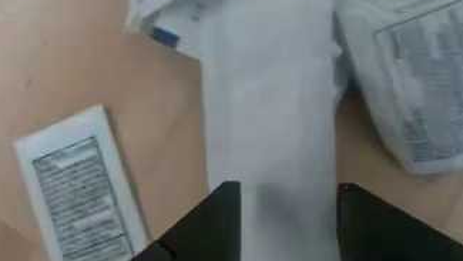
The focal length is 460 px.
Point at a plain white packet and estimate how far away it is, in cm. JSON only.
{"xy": [268, 47], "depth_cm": 11.2}
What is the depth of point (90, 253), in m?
0.13
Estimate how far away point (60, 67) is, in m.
0.14
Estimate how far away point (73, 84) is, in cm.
13.7
